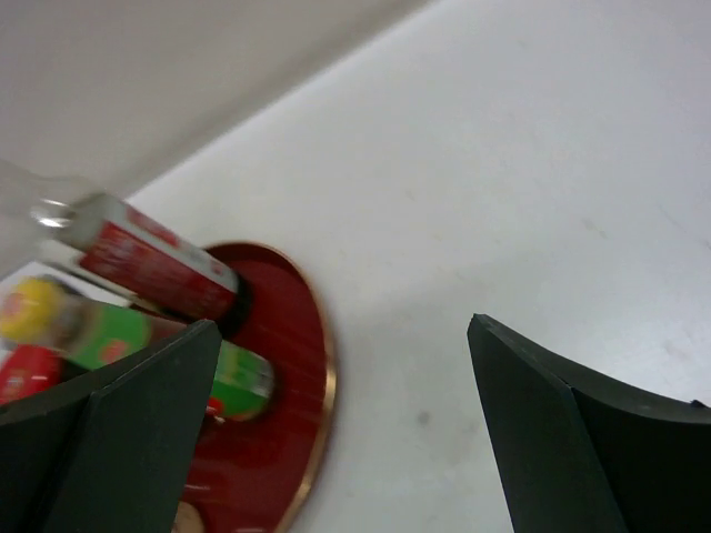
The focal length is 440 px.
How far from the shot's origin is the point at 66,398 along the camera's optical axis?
3.17 inches

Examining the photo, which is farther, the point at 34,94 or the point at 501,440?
the point at 34,94

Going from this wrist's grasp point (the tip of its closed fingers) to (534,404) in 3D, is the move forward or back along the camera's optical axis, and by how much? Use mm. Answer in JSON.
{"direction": "back", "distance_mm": 56}

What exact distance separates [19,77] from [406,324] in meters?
0.52

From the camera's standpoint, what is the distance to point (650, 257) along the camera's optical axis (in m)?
0.28

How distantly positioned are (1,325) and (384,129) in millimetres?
352

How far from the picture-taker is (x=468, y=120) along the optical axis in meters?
0.40

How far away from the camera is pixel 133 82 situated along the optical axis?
0.52m

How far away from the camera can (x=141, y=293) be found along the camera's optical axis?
1.060ft

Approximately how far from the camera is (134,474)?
9.2cm

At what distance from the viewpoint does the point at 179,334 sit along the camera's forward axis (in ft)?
0.40

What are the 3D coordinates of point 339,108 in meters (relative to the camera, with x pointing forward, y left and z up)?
(0.496, 0.020, 0.185)

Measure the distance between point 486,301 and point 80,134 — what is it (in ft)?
1.83

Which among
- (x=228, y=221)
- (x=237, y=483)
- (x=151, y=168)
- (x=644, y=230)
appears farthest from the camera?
(x=151, y=168)

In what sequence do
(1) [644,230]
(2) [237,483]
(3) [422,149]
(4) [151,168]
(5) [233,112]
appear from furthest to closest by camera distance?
(4) [151,168] > (5) [233,112] > (3) [422,149] > (2) [237,483] > (1) [644,230]

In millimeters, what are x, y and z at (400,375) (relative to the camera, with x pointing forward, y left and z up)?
(316, -31, -76)

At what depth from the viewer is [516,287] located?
306mm

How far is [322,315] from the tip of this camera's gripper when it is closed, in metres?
0.21

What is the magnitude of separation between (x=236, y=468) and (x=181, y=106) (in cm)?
44.8

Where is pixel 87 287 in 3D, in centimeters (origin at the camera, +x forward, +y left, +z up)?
(57.9, 36.1, -2.2)

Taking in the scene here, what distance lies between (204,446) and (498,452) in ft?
1.02

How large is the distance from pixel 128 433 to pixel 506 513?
231 mm

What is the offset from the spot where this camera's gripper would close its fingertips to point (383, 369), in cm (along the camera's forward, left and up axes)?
(17.5, -2.5, -5.4)

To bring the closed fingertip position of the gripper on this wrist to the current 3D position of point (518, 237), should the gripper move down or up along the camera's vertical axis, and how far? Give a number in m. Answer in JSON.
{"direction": "up", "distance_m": 0.044}

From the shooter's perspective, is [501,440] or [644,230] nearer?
[501,440]

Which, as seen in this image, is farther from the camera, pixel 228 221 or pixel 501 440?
pixel 228 221

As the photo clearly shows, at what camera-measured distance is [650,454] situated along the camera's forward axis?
2.22 inches
